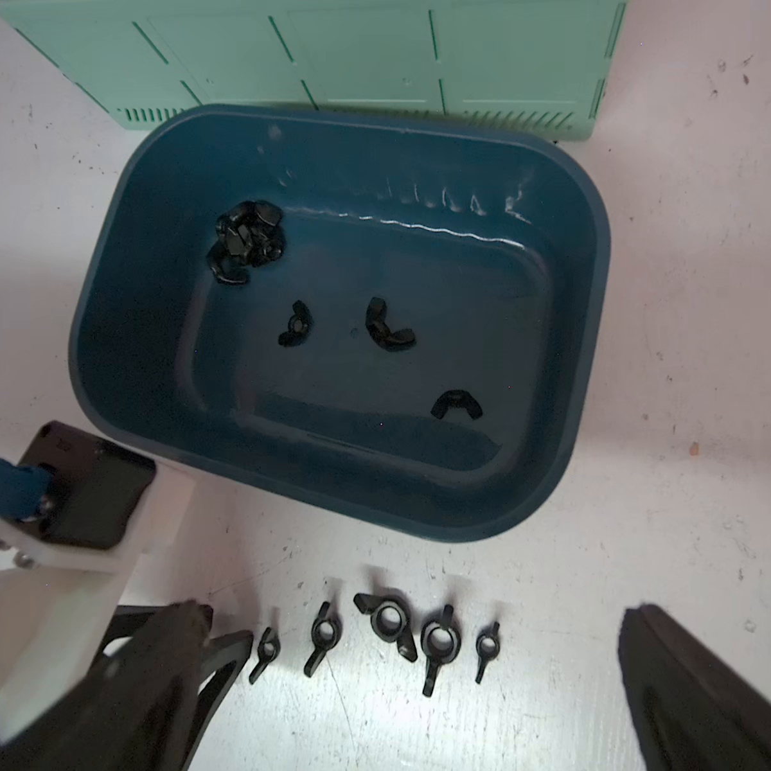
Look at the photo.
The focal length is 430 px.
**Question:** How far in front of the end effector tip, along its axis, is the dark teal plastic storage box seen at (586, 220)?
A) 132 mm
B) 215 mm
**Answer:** A

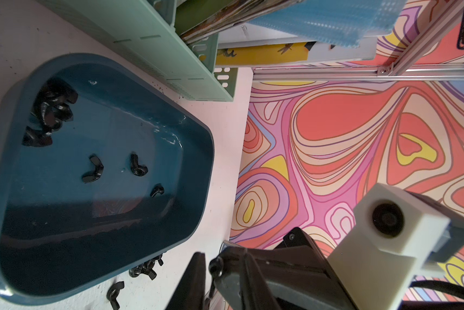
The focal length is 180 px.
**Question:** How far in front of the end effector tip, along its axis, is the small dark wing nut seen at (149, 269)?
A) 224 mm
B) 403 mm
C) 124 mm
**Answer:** C

